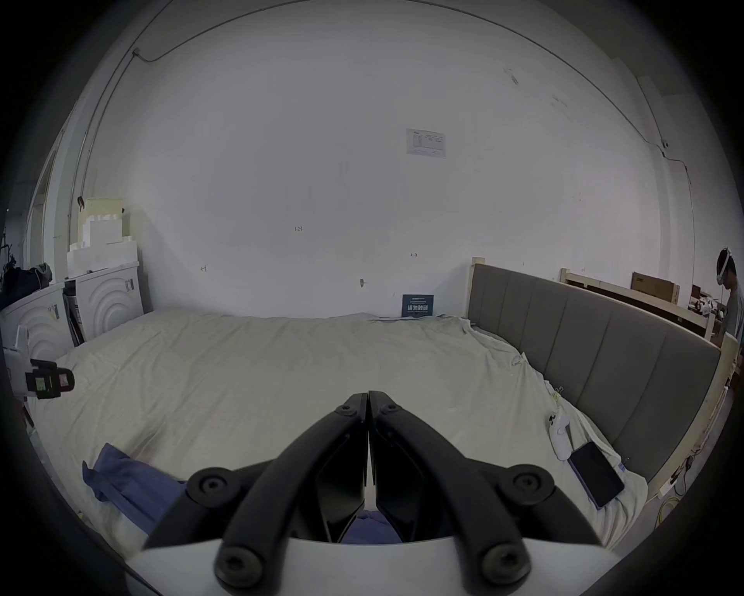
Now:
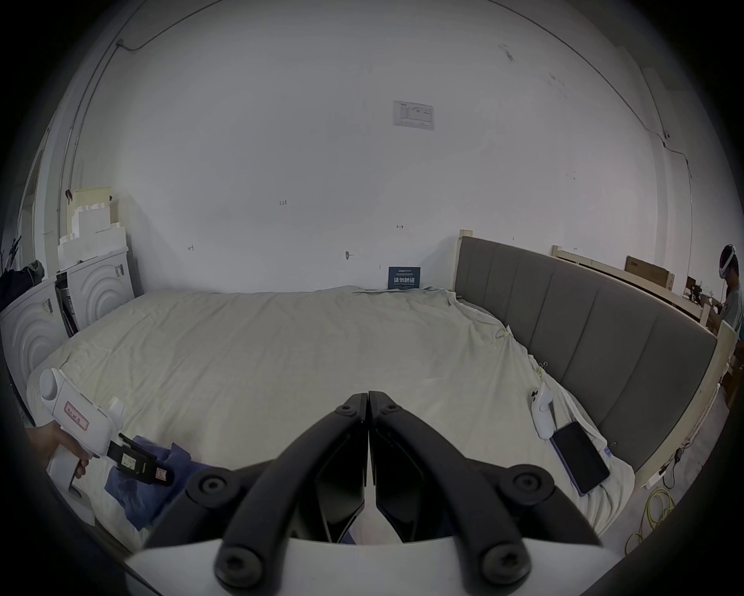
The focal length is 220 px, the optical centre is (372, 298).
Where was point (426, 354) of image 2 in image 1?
[446, 384]
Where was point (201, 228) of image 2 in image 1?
[215, 249]
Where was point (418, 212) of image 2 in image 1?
[431, 240]
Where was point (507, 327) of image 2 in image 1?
[522, 354]
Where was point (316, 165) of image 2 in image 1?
[331, 192]
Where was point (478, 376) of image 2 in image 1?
[497, 404]
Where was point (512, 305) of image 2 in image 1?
[526, 332]
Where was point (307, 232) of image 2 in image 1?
[322, 259]
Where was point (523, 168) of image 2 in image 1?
[531, 193]
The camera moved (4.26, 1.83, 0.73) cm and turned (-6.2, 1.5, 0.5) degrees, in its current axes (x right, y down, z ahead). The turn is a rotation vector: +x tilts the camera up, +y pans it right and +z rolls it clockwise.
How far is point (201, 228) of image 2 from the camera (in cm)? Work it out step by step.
In image 1: (215, 249)
Lens distortion: too large to triangulate
Depth by eye ≈ 100.0 cm
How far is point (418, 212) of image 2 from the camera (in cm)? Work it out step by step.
In image 1: (431, 240)
Lens distortion: small
With the camera's turn undone = (431, 240) rotated by (6.2, -1.5, -0.5) degrees = (426, 214)
Shift in x = 426 − 418 = 8 px, too small to triangulate
Depth by eye ≈ 109.4 cm
